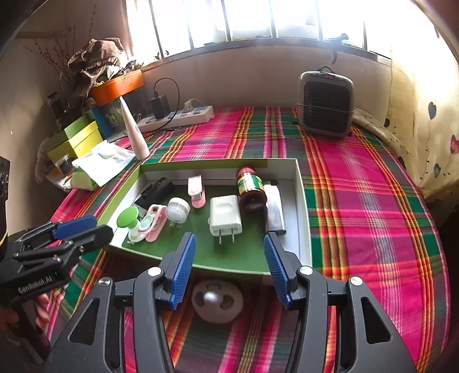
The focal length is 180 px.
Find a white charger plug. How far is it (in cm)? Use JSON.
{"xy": [225, 215], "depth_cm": 18.2}
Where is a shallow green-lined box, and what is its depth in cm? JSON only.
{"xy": [304, 206], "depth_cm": 16.1}
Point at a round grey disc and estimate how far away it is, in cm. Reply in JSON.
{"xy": [217, 301], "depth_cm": 12.1}
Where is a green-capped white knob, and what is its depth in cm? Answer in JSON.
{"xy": [128, 217], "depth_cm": 18.1}
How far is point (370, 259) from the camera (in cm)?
13.2
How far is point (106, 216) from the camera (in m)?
0.194
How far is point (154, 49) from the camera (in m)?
0.486
